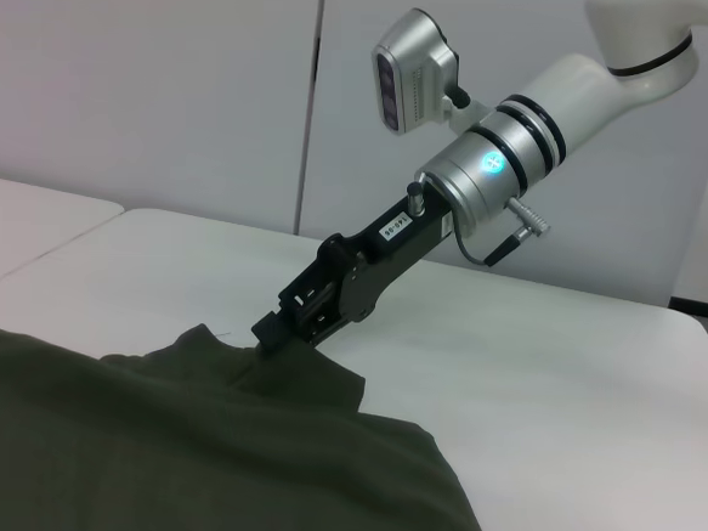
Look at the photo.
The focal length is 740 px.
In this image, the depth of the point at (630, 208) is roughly 721 mm.
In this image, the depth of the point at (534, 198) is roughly 734 mm.
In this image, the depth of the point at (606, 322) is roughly 670 mm.
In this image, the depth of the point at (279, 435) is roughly 414 mm.
